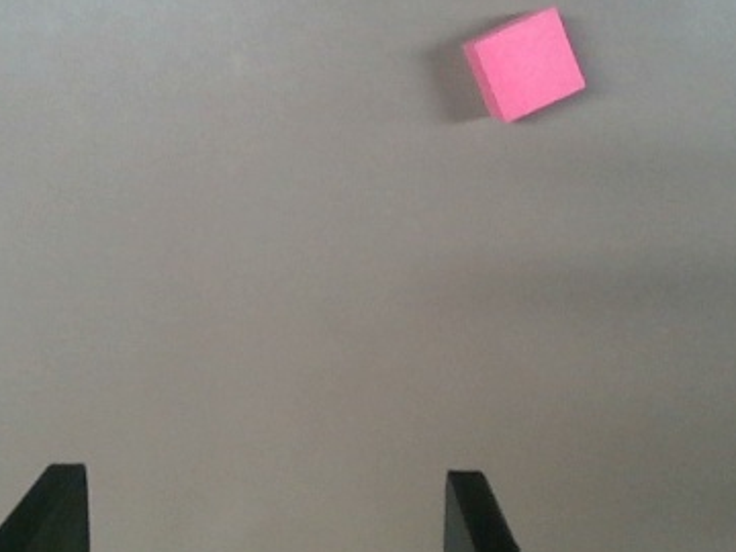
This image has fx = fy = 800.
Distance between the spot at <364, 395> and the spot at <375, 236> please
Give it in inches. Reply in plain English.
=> Estimated: 5.4 inches.
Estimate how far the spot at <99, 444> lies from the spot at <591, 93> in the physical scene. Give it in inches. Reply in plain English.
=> Best guess: 19.6 inches.
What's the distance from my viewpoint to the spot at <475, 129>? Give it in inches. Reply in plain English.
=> Its depth is about 23.9 inches.
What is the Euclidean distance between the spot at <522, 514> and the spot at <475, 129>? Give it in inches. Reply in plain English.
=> Best guess: 13.1 inches.
